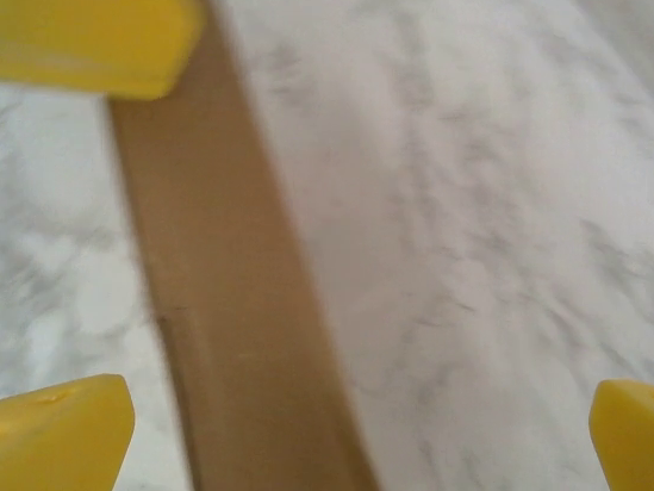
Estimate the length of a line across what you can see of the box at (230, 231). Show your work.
Physical size ≈ 4.9 cm
Edge pixels: (142, 261), (285, 214)
Size in pixels = √((285 − 142)² + (261 − 214)²) = 151 px
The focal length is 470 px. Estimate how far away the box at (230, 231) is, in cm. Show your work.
Depth = focal length × physical size ÷ size in pixels = 470 × 4.9 ÷ 151 = 15.3 cm
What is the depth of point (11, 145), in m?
0.318
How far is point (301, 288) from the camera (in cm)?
15.7
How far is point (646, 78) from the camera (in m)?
0.486
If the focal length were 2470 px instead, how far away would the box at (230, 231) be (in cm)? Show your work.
Depth = focal length × physical size ÷ size in pixels = 2470 × 4.9 ÷ 151 = 80.2 cm
